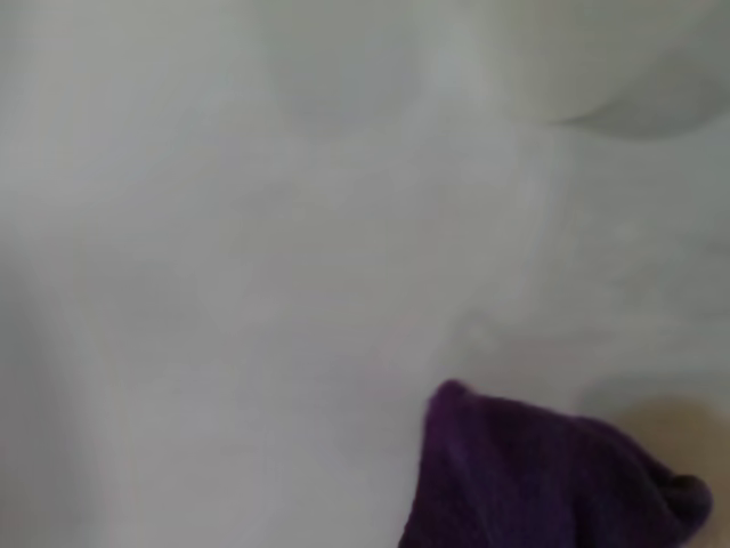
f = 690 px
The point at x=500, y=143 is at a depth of 21 cm.
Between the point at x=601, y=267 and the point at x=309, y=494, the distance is 11 cm.
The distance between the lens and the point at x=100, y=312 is 20 cm.
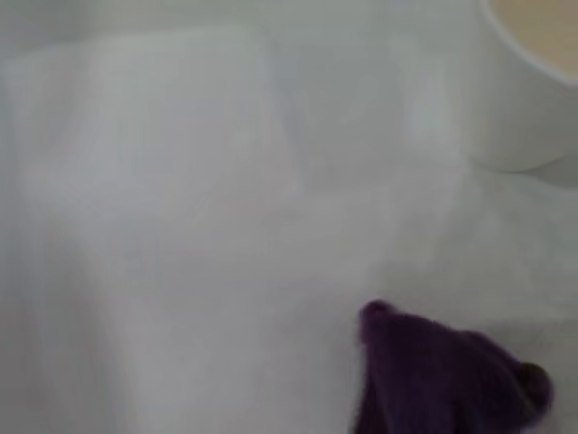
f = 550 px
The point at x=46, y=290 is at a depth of 21 cm.
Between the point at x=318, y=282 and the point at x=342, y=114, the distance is 7 cm.
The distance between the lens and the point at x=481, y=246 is 20 cm.
